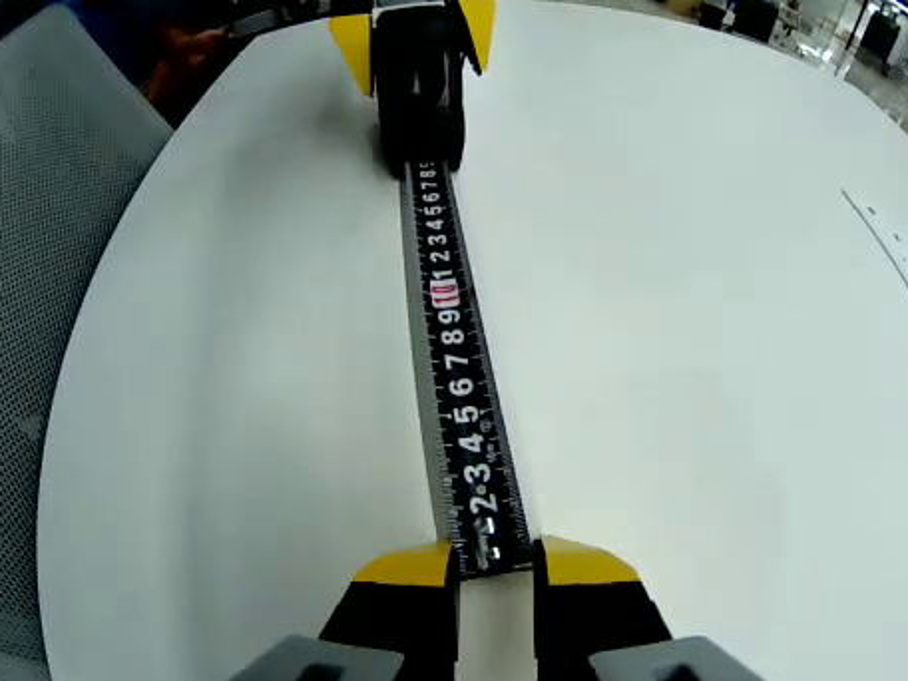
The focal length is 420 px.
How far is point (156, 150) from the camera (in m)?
0.267
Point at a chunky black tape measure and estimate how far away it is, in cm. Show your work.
Pixel: (460, 413)
Edges: (424, 375), (488, 361)
Span in pixels = √((488 − 424)² + (375 − 361)²) = 66 px
Real span ≈ 2.3 cm
Distance from the camera = focal length × real span ÷ span in pixels = 420 × 2.3 ÷ 66 = 14.6 cm
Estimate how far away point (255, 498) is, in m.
0.131
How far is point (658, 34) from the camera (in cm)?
41.7
